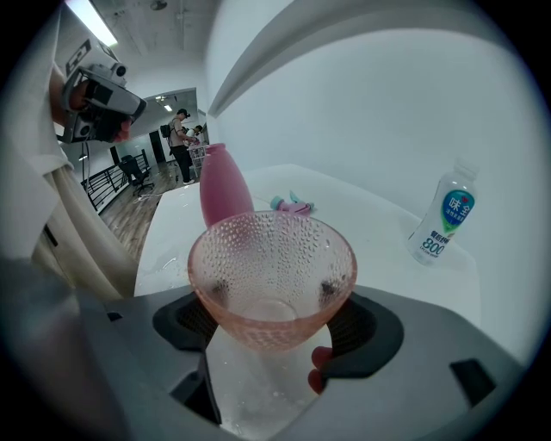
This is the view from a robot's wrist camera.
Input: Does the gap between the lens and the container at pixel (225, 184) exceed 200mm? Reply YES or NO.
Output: NO.
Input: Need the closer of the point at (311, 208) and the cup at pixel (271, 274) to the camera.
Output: I'd say the cup at pixel (271, 274).
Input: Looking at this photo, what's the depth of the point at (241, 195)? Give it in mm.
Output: I'd estimate 176mm.
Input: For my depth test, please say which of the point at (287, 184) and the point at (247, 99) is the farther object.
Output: I think the point at (247, 99).
